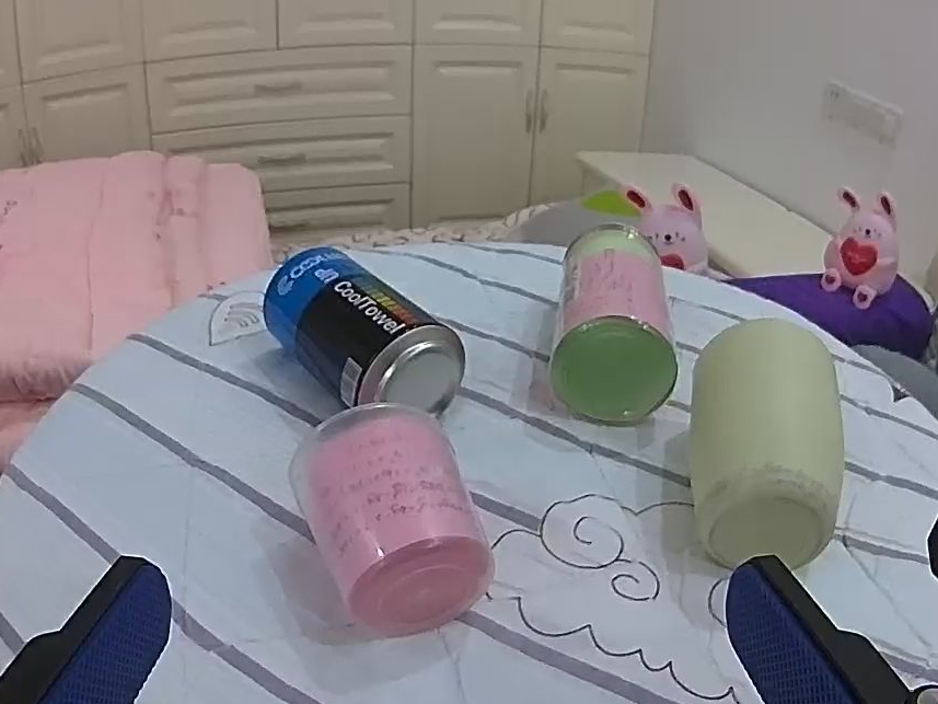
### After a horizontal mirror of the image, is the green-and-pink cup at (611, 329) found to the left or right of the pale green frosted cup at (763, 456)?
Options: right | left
right

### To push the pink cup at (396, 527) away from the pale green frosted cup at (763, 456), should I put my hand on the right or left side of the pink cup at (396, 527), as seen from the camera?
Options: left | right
right

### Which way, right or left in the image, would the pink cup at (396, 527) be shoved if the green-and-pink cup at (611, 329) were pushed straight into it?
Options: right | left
left

